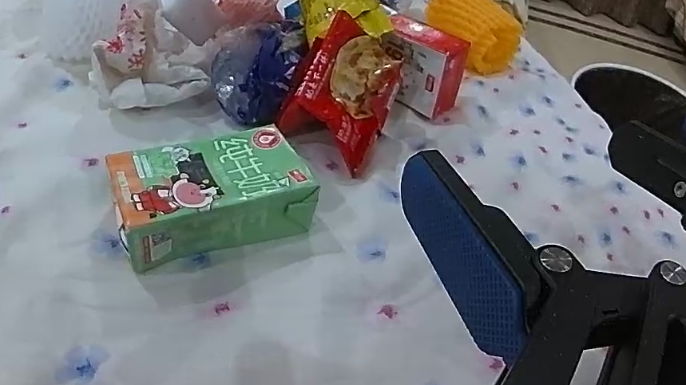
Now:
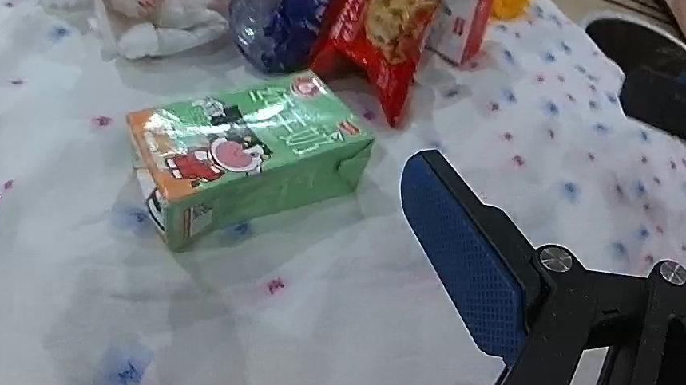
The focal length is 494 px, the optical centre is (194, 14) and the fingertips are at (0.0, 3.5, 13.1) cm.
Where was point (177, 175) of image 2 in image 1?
[139, 208]
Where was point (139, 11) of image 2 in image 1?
[130, 68]
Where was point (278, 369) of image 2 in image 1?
[216, 379]
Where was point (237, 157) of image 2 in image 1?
[193, 196]
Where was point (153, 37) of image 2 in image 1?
[141, 90]
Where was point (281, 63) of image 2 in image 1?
[254, 117]
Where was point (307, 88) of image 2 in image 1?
[267, 140]
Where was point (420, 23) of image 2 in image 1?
[386, 81]
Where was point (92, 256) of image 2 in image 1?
[70, 273]
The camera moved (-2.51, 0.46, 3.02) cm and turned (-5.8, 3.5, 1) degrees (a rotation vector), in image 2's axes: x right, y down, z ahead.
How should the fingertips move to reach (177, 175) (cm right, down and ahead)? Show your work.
In image 1: (139, 208)
Lens distortion: small
Without the rotation = (139, 208) rotated by (5.8, -3.5, -1) degrees = (113, 155)
Parallax in x = 113 - 177 = -64 px
Pixels from centre = 113 - 194 = -81 px
Depth = (focal length * move right - pixels from centre * move ahead) / parallax = (494 * (-2.51) - (-81) * 3.02) / (-64) = (-1239.94 - (-244.62)) / (-64) = -995.32 / (-64) = 15.6 cm
Right of the camera ≈ -0.5 cm
Down from the camera ≈ 5.3 cm
From the fingertips = (right, down, depth) - fingertips = (-0.5, 5.3, 15.6) - (0.0, 3.5, 13.1) = (-0.5, 1.8, 2.5) cm
Between the fingers? no
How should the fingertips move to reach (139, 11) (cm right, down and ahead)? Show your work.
In image 1: (130, 68)
Lens distortion: small
Without the rotation = (130, 68) rotated by (5.8, -3.5, -1) degrees = (100, 19)
Parallax in x = 100 - 139 = -39 px
Pixels from centre = 100 - 194 = -94 px
Depth = (focal length * move right - pixels from centre * move ahead) / parallax = (494 * (-2.51) - (-94) * 3.02) / (-39) = (-1239.94 - (-283.88)) / (-39) = -956.06 / (-39) = 24.5 cm
Right of the camera = (x - centre x) * depth / focal length = (139 - 194) * 24.5 / 494 = -2.7 cm
Down from the camera = (y - centre y) * depth / focal length = (11 - 14) * 24.5 / 494 = -0.1 cm
From the fingertips = (right, down, depth) - fingertips = (-2.7, -0.1, 24.5) - (0.0, 3.5, 13.1) = (-2.7, -3.6, 11.4) cm
Between the fingers? no
